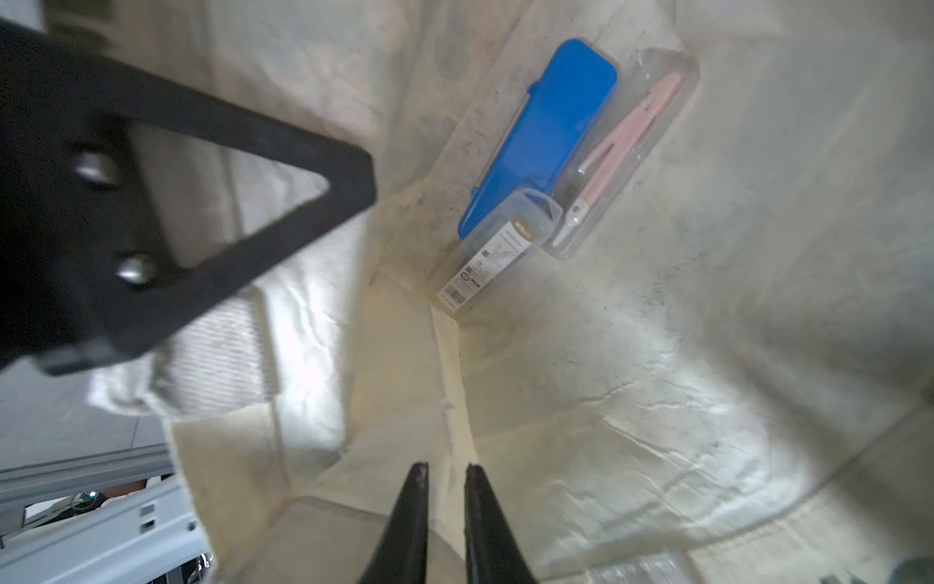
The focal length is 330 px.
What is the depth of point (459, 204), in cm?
33.6
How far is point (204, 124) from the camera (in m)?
0.074
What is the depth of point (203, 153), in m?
0.080
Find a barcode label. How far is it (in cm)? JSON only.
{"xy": [507, 244], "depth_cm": 30.2}
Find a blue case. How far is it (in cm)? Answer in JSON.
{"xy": [572, 90], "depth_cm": 26.5}
